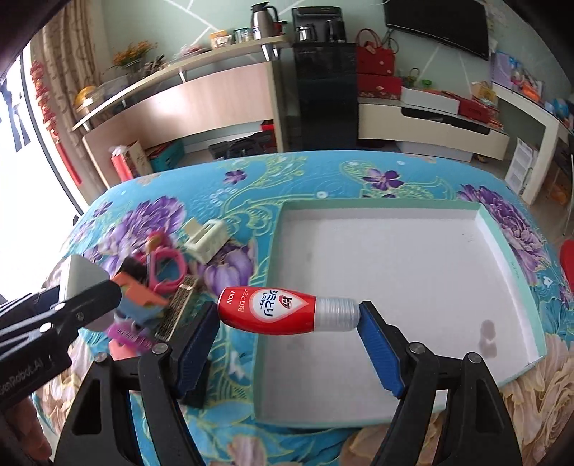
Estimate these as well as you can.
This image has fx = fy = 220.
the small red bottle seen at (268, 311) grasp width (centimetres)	2.2
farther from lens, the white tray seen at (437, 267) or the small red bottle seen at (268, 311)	white tray
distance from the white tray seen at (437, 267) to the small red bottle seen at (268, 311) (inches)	8.1
